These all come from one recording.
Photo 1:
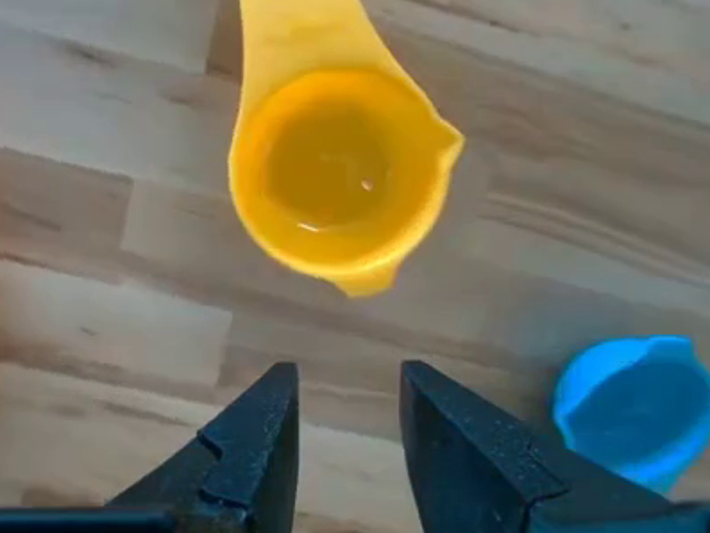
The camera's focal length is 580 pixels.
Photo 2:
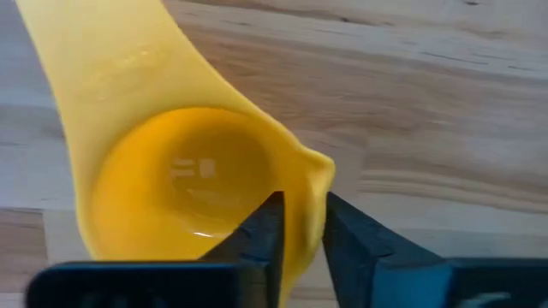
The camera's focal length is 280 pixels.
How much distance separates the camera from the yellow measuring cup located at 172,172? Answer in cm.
approximately 11.2 centimeters
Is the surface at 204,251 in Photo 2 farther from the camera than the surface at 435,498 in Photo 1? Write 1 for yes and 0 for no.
1
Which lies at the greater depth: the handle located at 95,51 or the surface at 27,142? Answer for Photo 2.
the surface at 27,142
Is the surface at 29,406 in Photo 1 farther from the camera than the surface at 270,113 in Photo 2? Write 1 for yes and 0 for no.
1
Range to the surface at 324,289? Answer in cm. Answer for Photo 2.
approximately 14.2 centimeters
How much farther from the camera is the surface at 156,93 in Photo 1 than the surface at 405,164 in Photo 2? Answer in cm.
8.7 centimeters
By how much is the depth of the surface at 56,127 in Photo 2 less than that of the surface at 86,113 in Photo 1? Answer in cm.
10.1 centimeters
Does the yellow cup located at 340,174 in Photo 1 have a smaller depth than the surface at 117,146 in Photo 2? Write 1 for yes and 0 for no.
0
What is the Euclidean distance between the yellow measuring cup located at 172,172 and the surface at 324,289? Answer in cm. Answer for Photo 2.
approximately 9.6 centimeters
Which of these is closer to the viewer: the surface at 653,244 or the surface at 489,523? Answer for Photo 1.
the surface at 489,523
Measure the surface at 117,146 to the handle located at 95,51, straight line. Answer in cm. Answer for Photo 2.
approximately 2.7 centimeters
